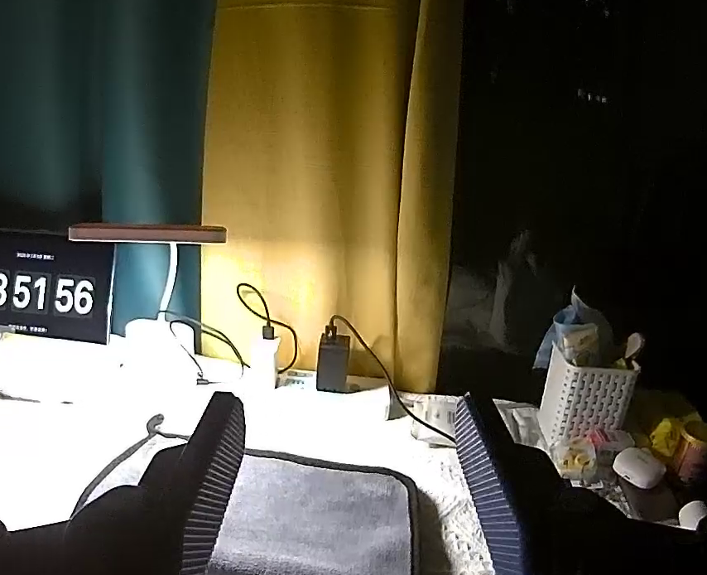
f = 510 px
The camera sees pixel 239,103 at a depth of 58.7 cm.
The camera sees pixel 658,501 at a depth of 45.5 cm.
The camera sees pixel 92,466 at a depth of 45.1 cm.
